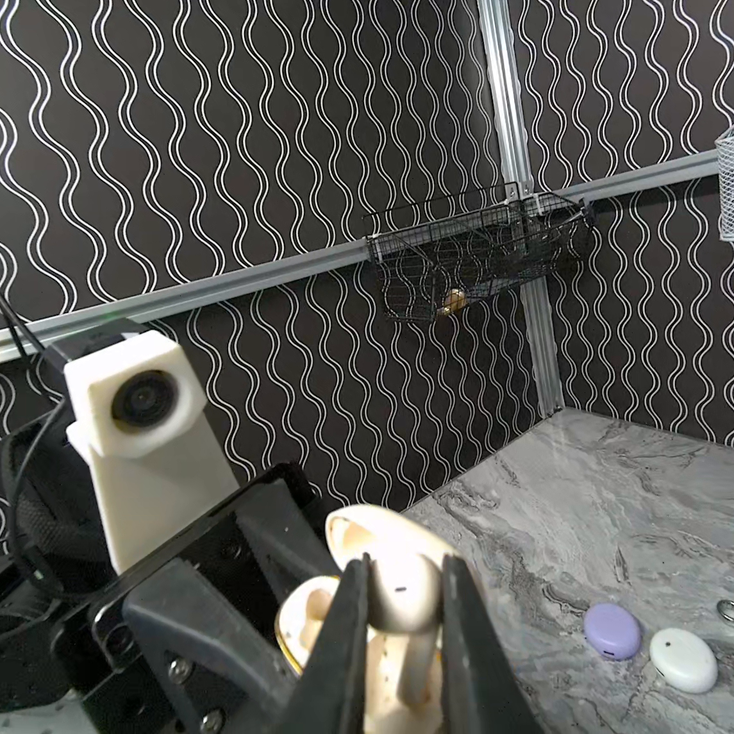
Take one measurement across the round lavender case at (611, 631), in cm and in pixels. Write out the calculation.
Actual span ≈ 4.6 cm
Edge pixels: (595, 648), (629, 613)
Span in the image = √((629 − 595)² + (648 − 613)²) = 49 px
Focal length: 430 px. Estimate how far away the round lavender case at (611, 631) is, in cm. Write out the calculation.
Depth = focal length × actual span ÷ span in the image = 430 × 4.6 ÷ 49 = 40.4 cm
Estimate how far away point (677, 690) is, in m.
0.360
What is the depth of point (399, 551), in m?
0.093
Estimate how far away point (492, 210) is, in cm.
80.6
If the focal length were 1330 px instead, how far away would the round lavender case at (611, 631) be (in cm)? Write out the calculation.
Depth = focal length × actual span ÷ span in the image = 1330 × 4.6 ÷ 49 = 124.9 cm
